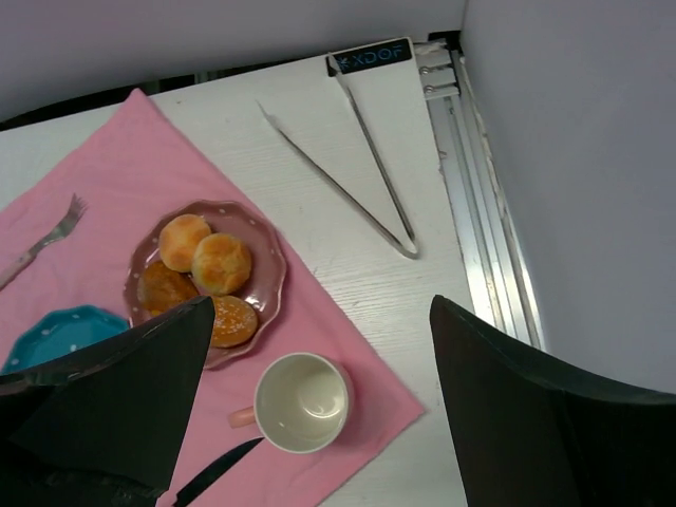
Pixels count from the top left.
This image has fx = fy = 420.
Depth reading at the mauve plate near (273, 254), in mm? 476
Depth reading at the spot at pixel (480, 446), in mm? 100
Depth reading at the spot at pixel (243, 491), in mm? 429
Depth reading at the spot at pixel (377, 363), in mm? 433
